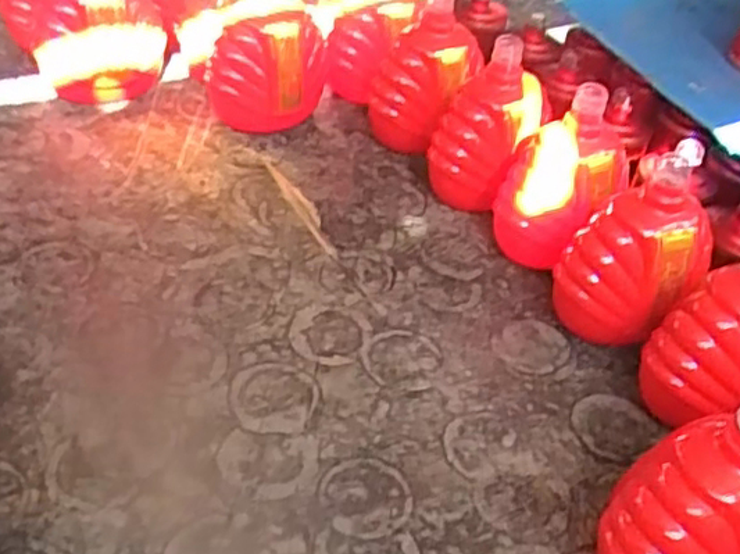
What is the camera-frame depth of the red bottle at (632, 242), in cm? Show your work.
Opposite edges: (702, 147), (552, 305)
Actual span across the view ≈ 17.4 cm
Span in pixels = √((702 − 552)² + (305 − 147)²) = 218 px
Focal length ≈ 830 px
Depth = focal length × actual span / span in pixels = 830 × 17.4 / 218 = 66.2 cm
